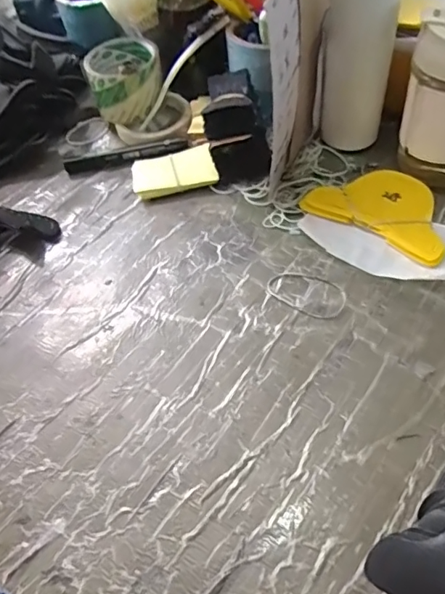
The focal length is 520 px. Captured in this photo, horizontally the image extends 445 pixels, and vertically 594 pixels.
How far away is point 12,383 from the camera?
0.44 meters

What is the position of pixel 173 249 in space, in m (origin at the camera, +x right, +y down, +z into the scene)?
(-0.049, -0.048, 0.517)

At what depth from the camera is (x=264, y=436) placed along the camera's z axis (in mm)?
392

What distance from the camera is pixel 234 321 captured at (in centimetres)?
45.8

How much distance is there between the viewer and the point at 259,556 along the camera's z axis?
0.34 metres

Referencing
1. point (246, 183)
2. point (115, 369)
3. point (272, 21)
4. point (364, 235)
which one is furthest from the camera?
point (246, 183)

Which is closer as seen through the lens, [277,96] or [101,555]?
[101,555]

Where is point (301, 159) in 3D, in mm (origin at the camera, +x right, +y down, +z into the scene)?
(86, -149, 560)

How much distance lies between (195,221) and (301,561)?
32.9cm

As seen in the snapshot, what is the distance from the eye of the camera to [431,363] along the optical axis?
0.41 m

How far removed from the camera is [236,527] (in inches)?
13.96

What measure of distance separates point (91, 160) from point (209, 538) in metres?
0.43

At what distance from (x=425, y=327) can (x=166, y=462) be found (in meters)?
0.24

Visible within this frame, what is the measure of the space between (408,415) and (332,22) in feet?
1.18

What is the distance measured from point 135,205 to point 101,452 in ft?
0.89

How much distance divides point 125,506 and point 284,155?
0.36 metres

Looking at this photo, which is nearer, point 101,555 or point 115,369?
point 101,555

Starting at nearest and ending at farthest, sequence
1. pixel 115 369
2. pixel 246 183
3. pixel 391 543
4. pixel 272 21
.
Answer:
pixel 391 543
pixel 272 21
pixel 115 369
pixel 246 183

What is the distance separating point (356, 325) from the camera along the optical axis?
44.0 centimetres

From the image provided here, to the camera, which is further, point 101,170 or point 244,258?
point 101,170

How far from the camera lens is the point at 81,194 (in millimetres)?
583

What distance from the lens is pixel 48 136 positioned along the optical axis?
63.6 centimetres

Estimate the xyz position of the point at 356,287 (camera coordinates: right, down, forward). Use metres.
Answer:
(0.120, -0.009, 0.463)
